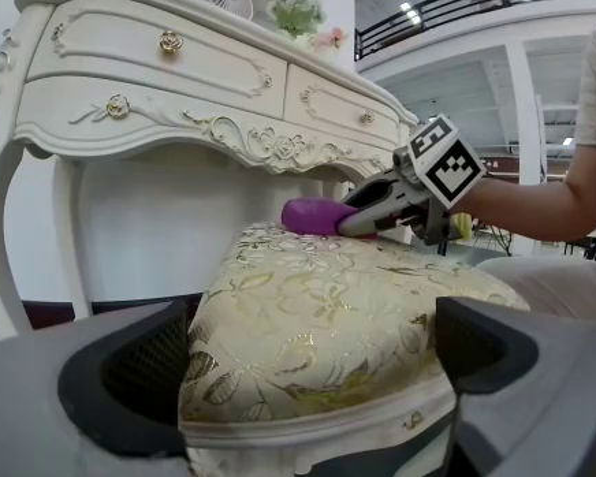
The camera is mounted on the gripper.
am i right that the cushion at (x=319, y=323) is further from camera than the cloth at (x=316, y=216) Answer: no
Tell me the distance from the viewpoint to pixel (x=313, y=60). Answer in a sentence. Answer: Pixel (x=313, y=60) has a depth from the camera of 30.7 centimeters.
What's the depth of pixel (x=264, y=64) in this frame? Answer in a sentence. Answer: The estimated depth of pixel (x=264, y=64) from the camera is 27.6 centimeters.
